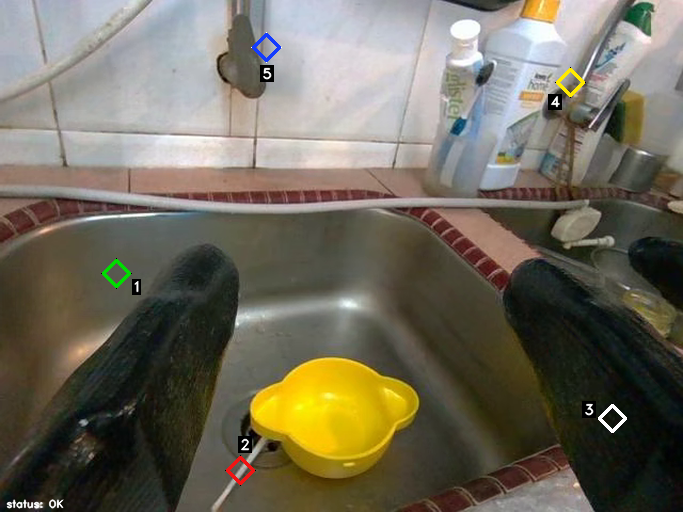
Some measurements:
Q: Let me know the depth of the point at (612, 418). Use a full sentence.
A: From the viewpoint of this photo, the point at (612, 418) is 2.6 inches away.
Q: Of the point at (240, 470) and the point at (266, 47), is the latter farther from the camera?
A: Yep.
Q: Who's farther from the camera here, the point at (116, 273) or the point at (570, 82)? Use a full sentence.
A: Looking at the point at (116, 273) and the point at (570, 82), the one further back is the point at (570, 82).
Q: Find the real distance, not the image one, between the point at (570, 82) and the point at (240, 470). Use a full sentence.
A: From the point at (570, 82) to the point at (240, 470) it is 26.2 inches.
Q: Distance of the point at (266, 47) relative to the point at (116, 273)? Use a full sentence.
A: In the real scene, the point at (116, 273) and the point at (266, 47) are separated by 10.8 inches, point to point.
